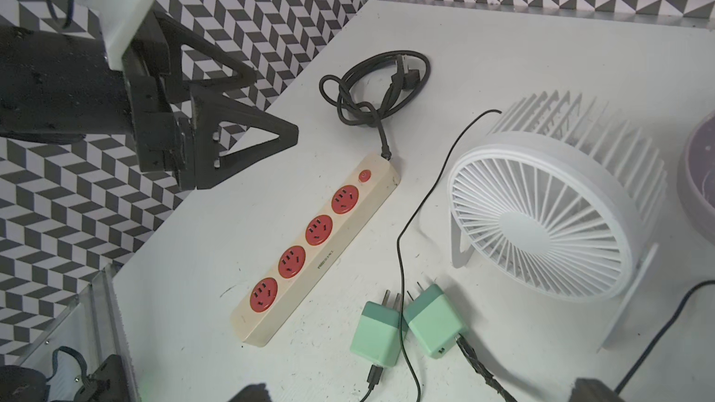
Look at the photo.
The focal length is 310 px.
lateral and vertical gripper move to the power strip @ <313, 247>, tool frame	Left 9.9 cm; down 10.3 cm
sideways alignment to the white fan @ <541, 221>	Right 8.3 cm
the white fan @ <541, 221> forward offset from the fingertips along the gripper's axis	10.2 cm
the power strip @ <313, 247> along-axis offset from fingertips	23.8 cm
